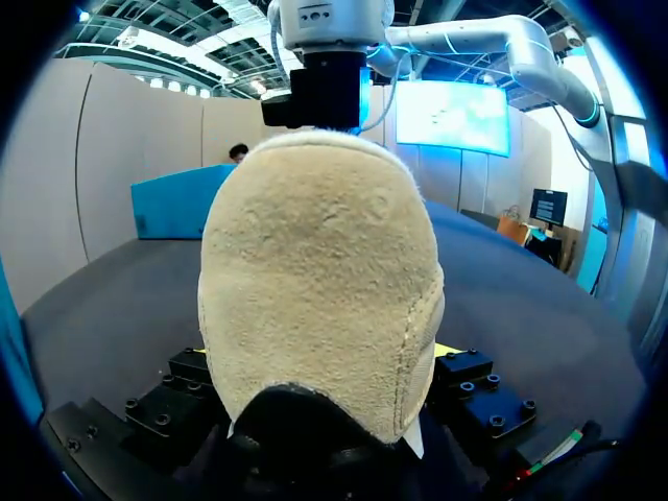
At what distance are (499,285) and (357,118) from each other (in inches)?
10.17

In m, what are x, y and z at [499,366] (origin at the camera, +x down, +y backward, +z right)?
(0.081, -0.111, 0.122)

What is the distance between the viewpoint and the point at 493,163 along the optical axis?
1.49 m

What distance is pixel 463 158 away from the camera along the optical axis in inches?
67.58

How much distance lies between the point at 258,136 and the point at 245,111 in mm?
389

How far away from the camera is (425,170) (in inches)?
74.57

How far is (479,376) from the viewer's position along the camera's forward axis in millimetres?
63

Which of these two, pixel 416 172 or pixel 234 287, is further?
pixel 416 172

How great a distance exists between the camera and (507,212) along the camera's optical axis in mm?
1431

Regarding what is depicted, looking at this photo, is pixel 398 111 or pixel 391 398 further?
pixel 398 111

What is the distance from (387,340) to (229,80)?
5.21m

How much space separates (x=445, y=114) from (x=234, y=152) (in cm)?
211.9

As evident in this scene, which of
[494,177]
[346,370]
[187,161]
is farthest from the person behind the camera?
[187,161]

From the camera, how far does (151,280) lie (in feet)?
0.73

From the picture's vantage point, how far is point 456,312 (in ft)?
0.59

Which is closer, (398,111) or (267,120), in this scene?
(267,120)

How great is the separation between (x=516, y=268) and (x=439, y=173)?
193.7 centimetres

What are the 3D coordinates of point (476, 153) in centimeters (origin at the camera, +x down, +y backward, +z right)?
(-94.6, -157.3, 134.0)

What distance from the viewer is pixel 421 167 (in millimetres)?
1898

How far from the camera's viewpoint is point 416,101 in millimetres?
1533

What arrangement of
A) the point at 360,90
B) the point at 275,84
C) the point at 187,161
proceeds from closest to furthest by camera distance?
the point at 360,90 → the point at 187,161 → the point at 275,84

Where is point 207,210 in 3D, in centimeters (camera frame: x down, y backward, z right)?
(-8.6, -36.4, -23.7)
